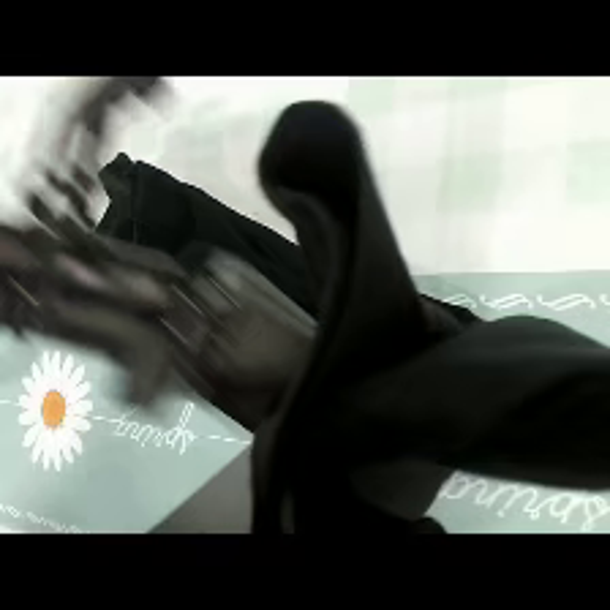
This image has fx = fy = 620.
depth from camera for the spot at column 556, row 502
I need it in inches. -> I'd estimate 14.7 in.
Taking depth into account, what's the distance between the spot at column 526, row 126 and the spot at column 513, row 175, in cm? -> Somewhere around 3.1 cm.
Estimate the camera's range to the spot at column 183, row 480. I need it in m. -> Around 0.536 m.
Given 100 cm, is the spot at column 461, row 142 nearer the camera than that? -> yes
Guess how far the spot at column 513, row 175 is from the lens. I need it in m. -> Looks like 0.406 m.
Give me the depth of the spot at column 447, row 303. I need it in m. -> 0.428 m, roughly.
